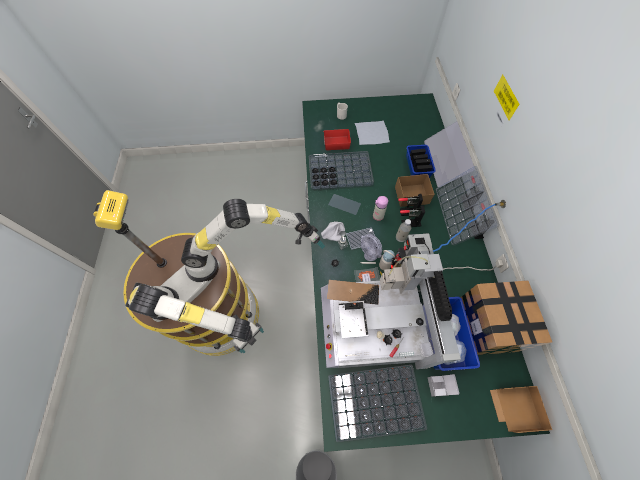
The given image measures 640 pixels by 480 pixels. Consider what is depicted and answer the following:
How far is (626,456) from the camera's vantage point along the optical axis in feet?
3.73

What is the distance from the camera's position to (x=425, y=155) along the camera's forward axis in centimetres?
219.3

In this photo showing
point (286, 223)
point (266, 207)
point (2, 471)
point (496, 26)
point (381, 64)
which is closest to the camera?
point (266, 207)

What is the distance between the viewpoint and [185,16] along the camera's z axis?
2214mm

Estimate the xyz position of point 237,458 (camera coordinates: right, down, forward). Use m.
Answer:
(-0.550, 1.458, 2.109)

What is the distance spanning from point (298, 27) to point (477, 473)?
3312 millimetres

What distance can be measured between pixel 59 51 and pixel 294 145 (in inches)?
78.49

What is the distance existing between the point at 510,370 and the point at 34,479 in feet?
9.81

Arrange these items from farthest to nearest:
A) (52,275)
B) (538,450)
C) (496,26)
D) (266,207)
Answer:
(52,275) → (496,26) → (538,450) → (266,207)

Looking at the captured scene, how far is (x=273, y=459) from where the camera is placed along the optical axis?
2.10 meters

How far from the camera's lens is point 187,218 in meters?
2.98

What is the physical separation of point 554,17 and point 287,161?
2360mm

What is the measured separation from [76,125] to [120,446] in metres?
2.51

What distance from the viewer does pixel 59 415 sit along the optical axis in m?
2.24

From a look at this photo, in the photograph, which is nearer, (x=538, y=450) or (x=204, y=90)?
(x=538, y=450)

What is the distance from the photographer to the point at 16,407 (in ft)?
6.46

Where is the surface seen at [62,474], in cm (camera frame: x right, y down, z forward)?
(-169.6, 154.5, 208.3)

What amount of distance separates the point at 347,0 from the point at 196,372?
287.9cm

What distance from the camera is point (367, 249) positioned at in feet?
6.05

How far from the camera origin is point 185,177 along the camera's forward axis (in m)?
3.20

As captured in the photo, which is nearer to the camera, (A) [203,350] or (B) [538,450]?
(B) [538,450]

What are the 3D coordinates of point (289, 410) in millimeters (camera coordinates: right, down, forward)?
(-216, 1205, 2234)
